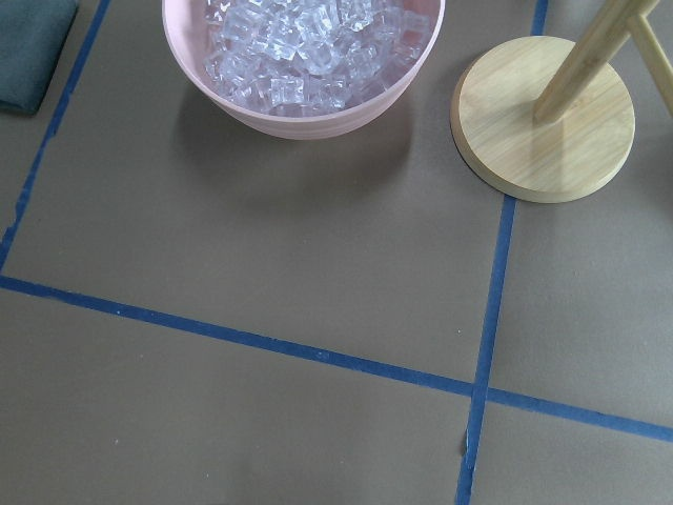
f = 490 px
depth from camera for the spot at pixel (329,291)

Roughly 38.5 centimetres

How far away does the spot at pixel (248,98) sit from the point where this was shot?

Roughly 36.3 centimetres

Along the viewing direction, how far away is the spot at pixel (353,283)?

Roughly 38.6 centimetres

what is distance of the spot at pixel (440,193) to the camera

Roughly 40.1 centimetres

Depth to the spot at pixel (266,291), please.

Roughly 38.7 centimetres

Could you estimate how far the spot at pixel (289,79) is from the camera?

Roughly 36.5 centimetres

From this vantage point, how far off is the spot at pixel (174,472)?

Roughly 35.8 centimetres

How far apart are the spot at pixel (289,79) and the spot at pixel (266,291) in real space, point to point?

Roughly 16.4 centimetres

